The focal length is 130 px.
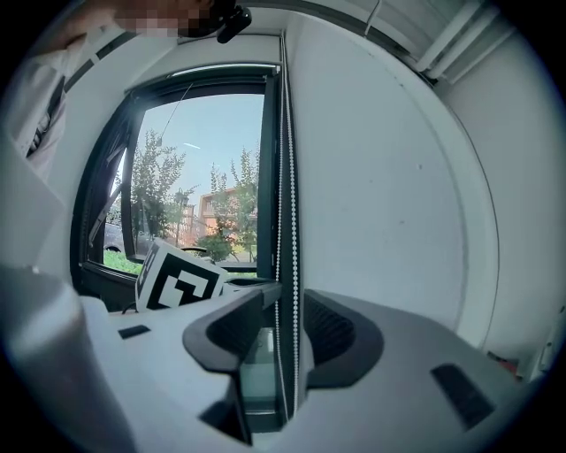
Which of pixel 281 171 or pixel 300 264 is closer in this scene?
pixel 300 264

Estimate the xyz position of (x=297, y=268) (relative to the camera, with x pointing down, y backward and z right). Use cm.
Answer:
(7.5, -21.6, 2.3)

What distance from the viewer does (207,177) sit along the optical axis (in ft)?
1.574

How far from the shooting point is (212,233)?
1.628ft

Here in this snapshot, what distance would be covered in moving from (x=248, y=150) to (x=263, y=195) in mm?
321

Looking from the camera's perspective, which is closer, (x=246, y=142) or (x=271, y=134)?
(x=271, y=134)

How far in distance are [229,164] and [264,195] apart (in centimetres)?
31.5

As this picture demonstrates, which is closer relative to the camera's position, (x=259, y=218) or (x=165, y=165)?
(x=259, y=218)

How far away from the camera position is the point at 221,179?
0.486m

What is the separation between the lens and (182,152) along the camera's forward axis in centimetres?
45.9

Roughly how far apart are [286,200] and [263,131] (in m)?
0.222

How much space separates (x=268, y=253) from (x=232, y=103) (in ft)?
2.261

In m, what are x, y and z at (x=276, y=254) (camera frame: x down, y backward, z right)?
(0.066, -0.282, -0.015)

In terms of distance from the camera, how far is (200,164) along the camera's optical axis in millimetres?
472

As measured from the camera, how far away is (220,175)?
0.485 m

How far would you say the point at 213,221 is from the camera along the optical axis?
0.497 meters

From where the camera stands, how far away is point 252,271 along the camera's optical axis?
0.492m

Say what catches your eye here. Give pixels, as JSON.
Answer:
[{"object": "pale strip", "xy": [203, 68]}]
